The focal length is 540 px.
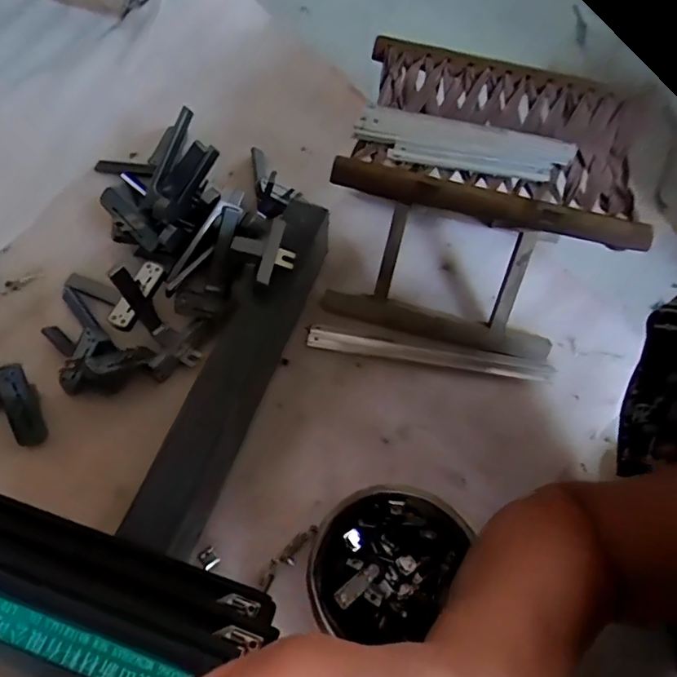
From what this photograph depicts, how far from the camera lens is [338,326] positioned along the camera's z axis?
0.76 metres

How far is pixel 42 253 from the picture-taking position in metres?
0.79

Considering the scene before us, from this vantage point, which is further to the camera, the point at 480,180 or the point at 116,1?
the point at 116,1

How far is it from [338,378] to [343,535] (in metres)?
0.21

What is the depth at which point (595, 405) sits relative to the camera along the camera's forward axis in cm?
71.8

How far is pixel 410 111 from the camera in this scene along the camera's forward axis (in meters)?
0.60

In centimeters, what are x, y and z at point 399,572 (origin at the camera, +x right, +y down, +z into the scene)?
(6.7, 25.7, 59.7)

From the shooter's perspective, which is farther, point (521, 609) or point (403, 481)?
point (403, 481)

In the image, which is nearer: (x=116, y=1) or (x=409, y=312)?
(x=409, y=312)

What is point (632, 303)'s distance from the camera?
0.82 m

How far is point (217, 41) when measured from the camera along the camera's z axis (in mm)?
1002

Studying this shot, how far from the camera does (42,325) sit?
2.447 ft

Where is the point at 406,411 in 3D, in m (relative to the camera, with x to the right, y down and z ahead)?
(0.087, 0.094, 0.696)

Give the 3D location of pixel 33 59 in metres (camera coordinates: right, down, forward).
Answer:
(-0.580, -0.532, 1.033)

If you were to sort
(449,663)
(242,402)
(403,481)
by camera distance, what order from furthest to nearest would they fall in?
(242,402) > (403,481) > (449,663)

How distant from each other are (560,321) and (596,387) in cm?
13.1

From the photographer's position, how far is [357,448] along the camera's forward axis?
26.47 inches

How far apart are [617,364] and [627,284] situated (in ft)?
0.50

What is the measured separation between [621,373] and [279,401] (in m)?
0.46

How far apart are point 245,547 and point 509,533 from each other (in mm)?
406

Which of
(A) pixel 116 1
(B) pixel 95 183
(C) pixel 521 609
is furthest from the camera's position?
(A) pixel 116 1

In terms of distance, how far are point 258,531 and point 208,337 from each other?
25.7 centimetres

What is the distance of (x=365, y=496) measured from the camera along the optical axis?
1.986 ft
